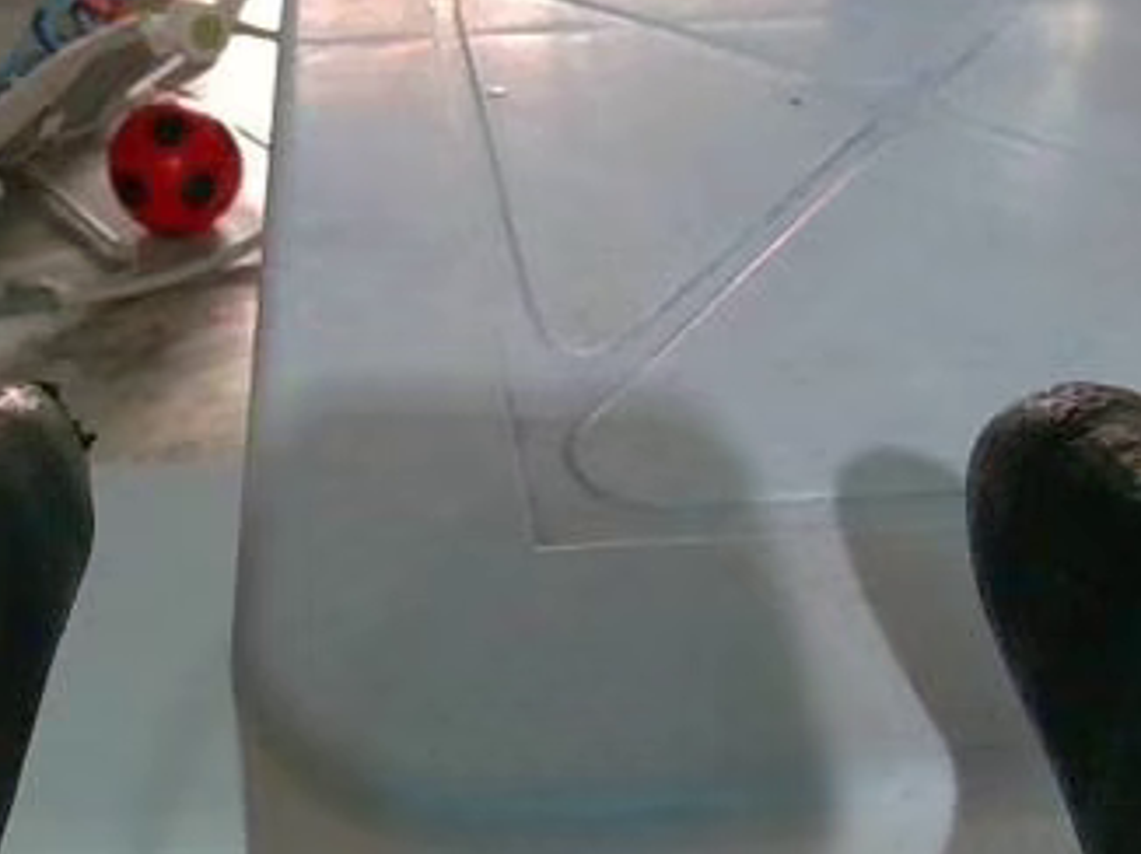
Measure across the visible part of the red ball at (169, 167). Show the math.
Actual size ~ 12.7 cm
Edge pixels: (114, 140), (233, 199)
Size in the image = sqrt((233 - 114)**2 + (199 - 140)**2) = 133 px
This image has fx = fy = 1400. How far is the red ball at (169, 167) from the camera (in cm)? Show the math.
Depth = focal length * actual size / size in the image = 1400 * 12.7 / 133 = 133.7 cm
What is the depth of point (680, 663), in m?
0.123
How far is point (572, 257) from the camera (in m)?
0.181
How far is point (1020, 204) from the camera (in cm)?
19.4
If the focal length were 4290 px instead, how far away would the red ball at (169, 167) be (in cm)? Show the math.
Depth = focal length * actual size / size in the image = 4290 * 12.7 / 133 = 409.6 cm
